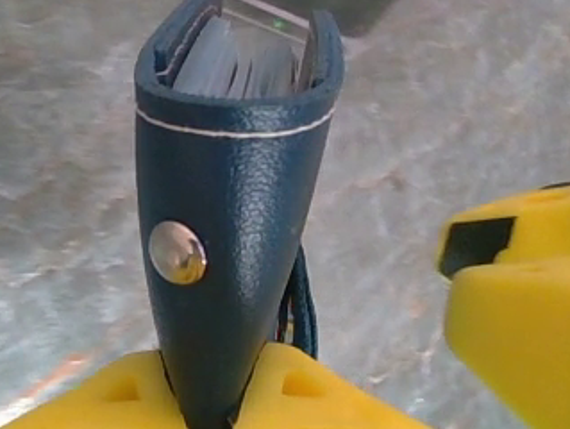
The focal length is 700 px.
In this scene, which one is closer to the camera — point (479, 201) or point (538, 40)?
point (479, 201)

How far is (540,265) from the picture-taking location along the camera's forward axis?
0.432 ft

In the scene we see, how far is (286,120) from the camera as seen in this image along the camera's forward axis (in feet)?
0.219

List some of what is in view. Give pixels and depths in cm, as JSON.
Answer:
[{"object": "card holder", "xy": [236, 168], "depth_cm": 6.6}]

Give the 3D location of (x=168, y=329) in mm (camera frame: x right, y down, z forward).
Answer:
(-12, 12, 75)

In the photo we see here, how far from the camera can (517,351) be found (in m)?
0.128

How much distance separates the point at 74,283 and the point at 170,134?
0.160 metres

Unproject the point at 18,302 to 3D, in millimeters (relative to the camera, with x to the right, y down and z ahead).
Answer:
(-77, 26, 200)

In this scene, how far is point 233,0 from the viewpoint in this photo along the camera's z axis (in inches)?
9.69

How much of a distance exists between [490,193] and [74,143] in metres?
0.267

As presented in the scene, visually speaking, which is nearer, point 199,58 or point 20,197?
point 199,58

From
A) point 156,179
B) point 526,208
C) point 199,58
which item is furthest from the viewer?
point 526,208

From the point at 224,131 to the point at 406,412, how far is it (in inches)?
12.48

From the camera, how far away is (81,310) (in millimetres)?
216

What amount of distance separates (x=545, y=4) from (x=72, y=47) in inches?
13.54

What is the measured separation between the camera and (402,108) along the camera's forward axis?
0.338 metres

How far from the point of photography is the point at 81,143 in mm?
211

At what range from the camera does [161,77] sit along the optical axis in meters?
0.079
